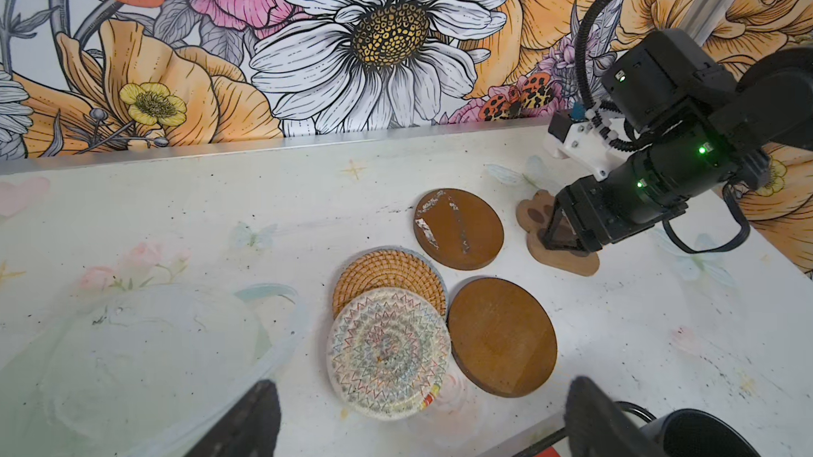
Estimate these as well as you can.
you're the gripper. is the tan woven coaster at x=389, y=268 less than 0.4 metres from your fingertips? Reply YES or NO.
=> YES
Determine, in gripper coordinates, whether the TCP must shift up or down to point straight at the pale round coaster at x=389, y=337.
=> down
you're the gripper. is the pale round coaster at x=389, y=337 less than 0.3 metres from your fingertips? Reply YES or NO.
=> YES
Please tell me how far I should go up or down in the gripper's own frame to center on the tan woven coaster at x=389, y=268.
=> 0.148 metres down
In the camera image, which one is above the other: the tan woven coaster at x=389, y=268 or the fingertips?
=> the tan woven coaster at x=389, y=268
